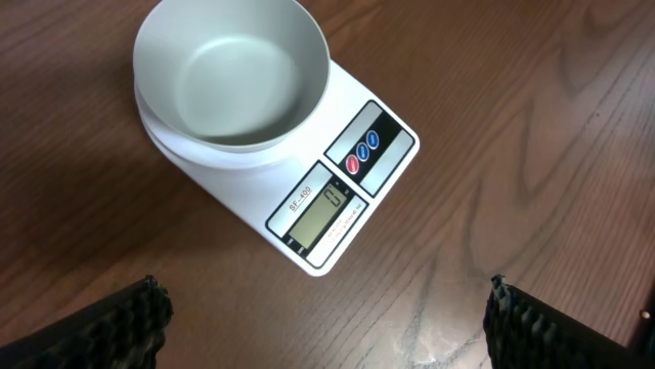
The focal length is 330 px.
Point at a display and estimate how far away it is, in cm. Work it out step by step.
Pixel: (331, 200)
Edges: (298, 241), (338, 190)
Size in pixels = sqrt((338 - 298)^2 + (241 - 190)^2) = 65 px
True size ≈ 5.1 cm
Depth = focal length * true size / size in pixels = 330 * 5.1 / 65 = 25.9 cm
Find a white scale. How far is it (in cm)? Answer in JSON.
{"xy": [305, 188], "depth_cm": 26.0}
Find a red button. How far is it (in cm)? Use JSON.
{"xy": [351, 160], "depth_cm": 27.4}
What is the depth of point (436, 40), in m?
0.34
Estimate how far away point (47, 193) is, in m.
0.25
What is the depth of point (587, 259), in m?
0.31
